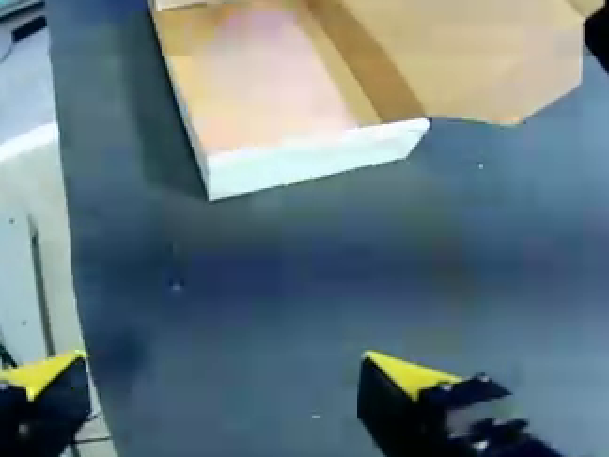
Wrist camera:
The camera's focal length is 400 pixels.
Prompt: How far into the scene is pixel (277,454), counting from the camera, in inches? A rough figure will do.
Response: About 7 in.

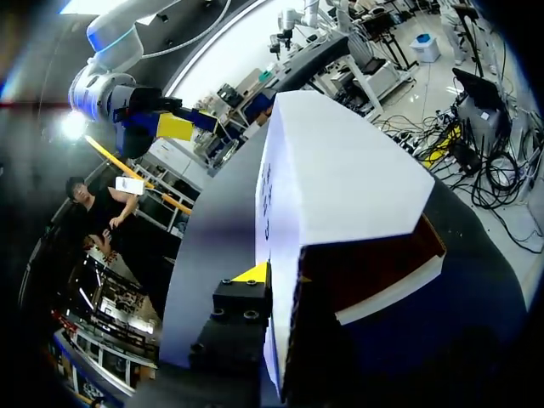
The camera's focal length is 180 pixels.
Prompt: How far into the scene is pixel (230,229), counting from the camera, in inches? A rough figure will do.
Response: About 14 in.

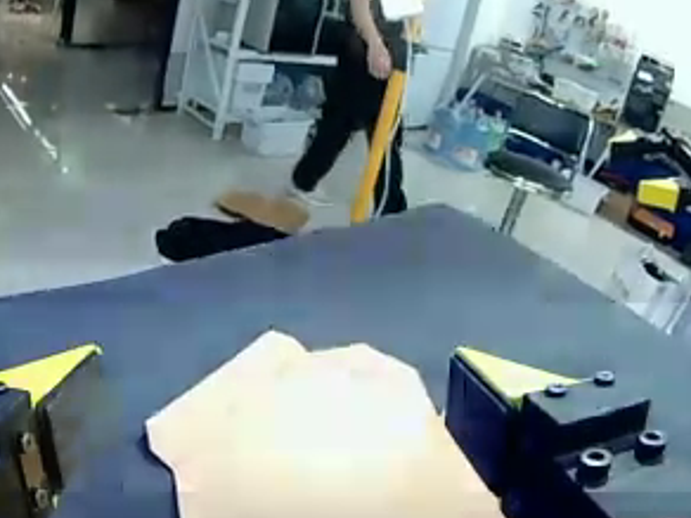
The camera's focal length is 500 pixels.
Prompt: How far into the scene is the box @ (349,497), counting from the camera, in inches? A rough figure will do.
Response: About 13 in.

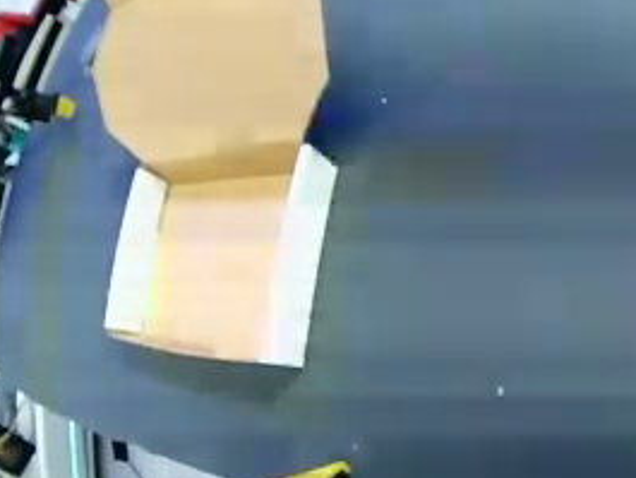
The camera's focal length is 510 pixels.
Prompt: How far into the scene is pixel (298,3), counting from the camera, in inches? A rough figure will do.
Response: About 11 in.

